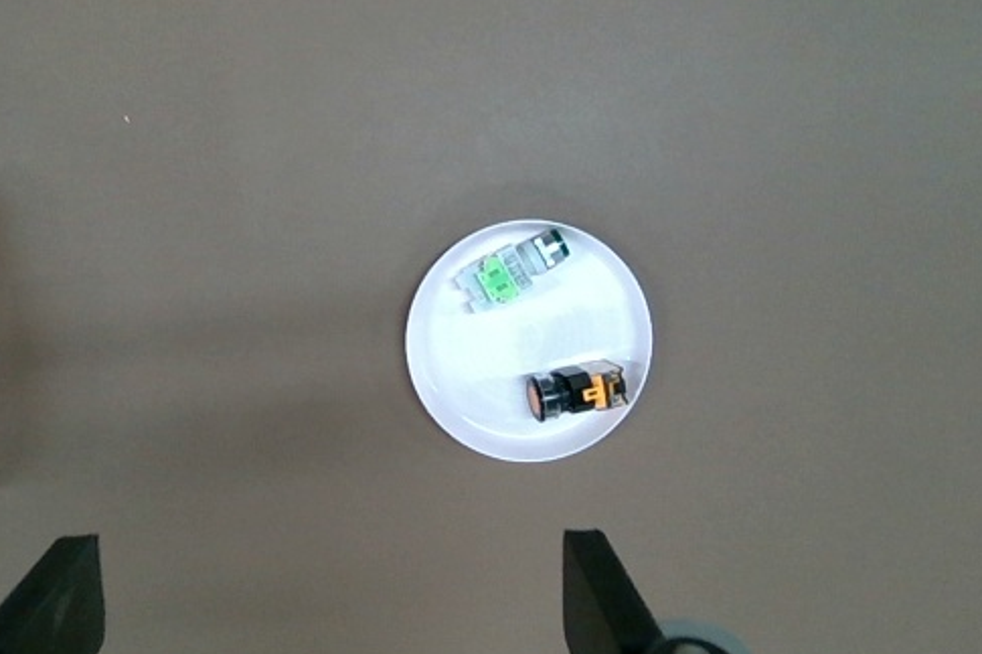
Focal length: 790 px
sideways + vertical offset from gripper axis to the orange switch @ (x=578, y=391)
15.8 cm right, then 8.3 cm down
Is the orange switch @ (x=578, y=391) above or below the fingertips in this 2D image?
above
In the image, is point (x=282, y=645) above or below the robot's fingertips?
below
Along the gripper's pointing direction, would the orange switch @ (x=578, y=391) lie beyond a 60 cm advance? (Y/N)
N
